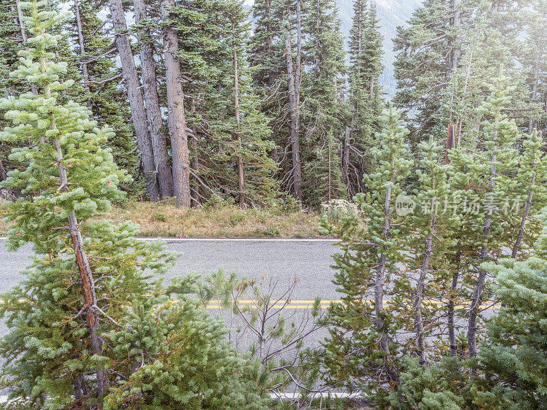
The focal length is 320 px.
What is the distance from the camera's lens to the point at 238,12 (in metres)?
15.3

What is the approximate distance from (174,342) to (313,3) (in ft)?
75.2

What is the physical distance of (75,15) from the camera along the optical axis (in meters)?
18.3

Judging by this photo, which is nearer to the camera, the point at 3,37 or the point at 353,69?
the point at 3,37

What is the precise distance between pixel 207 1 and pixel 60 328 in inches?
544

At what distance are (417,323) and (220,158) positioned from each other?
494 inches

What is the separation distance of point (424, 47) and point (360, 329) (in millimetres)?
22929

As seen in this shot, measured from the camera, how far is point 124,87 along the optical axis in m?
17.3

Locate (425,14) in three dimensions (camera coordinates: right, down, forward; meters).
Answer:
(10.94, -13.75, 23.36)

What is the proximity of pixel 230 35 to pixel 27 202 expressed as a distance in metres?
15.0

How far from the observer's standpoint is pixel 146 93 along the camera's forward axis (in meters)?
14.4

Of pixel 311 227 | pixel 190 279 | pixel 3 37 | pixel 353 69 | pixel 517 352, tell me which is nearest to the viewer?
pixel 517 352

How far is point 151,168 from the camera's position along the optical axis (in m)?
16.0

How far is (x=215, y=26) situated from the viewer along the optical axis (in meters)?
13.4

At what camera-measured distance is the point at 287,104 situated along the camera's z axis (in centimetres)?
2100

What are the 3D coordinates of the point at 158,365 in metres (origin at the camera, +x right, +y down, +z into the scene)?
(-0.92, 1.29, 2.61)

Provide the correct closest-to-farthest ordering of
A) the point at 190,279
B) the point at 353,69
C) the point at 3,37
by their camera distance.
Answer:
the point at 190,279
the point at 3,37
the point at 353,69

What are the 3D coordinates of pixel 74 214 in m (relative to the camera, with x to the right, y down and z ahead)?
(-1.82, 0.08, 2.97)

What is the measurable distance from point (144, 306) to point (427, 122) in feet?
73.0

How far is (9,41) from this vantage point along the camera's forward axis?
1416 centimetres

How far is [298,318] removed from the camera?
660 centimetres

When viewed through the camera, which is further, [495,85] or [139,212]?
[139,212]
